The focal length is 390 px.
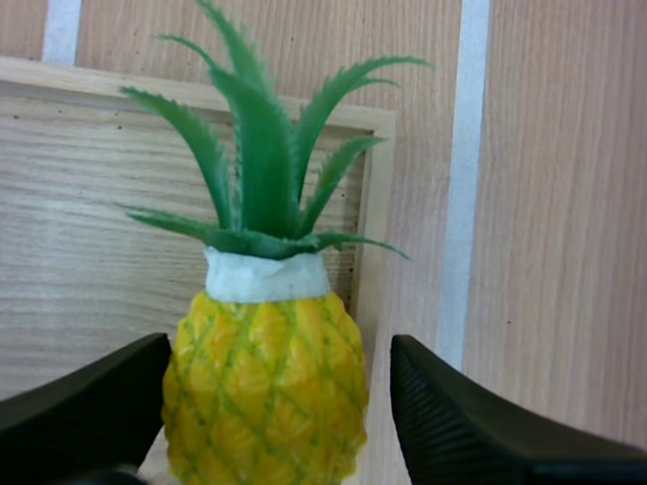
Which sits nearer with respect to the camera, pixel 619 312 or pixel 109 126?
pixel 109 126

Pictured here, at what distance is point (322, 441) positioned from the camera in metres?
0.093

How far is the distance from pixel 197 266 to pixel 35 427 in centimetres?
8.5

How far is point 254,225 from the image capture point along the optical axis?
3.71 inches

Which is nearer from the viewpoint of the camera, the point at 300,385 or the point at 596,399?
the point at 300,385

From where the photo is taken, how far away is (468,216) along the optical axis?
162mm

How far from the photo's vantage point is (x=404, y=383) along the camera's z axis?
103 millimetres

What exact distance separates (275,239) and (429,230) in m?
0.085

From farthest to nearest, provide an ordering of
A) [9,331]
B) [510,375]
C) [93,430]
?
[510,375] > [9,331] > [93,430]

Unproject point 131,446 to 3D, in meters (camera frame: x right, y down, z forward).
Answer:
(-0.046, 0.048, 0.093)

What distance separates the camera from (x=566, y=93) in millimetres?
165

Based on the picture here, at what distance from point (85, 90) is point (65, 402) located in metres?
0.104

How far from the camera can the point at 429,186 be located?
160mm

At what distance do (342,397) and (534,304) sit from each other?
0.352 ft

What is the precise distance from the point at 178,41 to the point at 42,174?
0.235ft

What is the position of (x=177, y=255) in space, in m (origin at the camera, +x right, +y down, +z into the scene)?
(-0.055, 0.003, 0.145)

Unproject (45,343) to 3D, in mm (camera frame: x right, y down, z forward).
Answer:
(-102, 35, 141)

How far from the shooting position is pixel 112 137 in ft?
0.468

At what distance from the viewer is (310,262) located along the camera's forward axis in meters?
0.103

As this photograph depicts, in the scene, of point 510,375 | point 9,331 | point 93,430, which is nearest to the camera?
point 93,430

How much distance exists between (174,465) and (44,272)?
0.090 meters

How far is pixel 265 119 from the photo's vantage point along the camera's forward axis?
82mm
